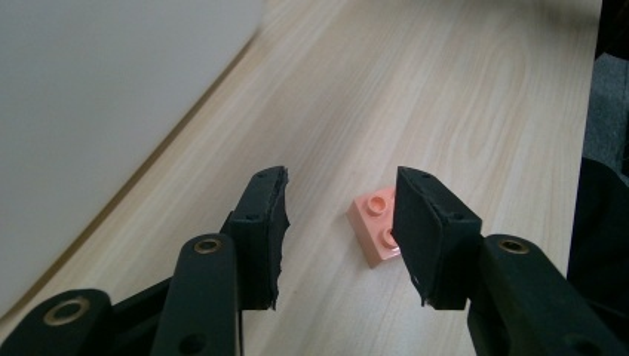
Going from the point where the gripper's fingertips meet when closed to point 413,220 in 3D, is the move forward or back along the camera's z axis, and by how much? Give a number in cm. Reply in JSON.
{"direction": "back", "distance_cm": 2.4}

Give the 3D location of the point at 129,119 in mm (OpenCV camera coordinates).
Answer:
(-77, -24, 134)

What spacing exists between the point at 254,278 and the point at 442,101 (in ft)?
0.600

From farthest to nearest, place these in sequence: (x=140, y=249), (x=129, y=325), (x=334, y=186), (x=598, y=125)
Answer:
1. (x=598, y=125)
2. (x=334, y=186)
3. (x=140, y=249)
4. (x=129, y=325)

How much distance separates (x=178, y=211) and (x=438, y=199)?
0.414 feet

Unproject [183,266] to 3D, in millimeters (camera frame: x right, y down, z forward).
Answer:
(-26, 18, 64)

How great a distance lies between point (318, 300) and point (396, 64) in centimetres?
16.4

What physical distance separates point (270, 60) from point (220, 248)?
170mm

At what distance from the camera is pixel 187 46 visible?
0.146 m

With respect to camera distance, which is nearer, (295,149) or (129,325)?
(129,325)

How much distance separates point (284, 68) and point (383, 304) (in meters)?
0.153

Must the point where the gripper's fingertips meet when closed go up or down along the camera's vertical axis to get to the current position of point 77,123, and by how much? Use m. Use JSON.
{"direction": "up", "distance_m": 0.025}

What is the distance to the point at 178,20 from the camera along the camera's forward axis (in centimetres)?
13.3

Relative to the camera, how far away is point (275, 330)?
0.461 ft

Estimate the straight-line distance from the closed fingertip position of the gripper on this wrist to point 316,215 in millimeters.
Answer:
56

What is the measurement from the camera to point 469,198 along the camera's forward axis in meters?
0.181

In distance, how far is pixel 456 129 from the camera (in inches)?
7.94

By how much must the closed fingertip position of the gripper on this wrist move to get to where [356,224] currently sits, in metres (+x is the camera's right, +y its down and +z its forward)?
(0.011, 0.017, 0.046)

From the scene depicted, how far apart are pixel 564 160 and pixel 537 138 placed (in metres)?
0.020

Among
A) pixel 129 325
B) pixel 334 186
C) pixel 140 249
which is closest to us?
pixel 129 325

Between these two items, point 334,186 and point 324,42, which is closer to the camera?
point 334,186

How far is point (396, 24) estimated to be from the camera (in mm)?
242

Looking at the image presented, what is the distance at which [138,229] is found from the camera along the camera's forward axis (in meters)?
0.154

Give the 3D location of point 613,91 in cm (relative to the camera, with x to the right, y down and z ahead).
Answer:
(111.1, -31.8, 118.0)

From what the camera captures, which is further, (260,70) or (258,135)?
(260,70)

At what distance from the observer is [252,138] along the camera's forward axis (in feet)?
0.601

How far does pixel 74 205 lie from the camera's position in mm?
128
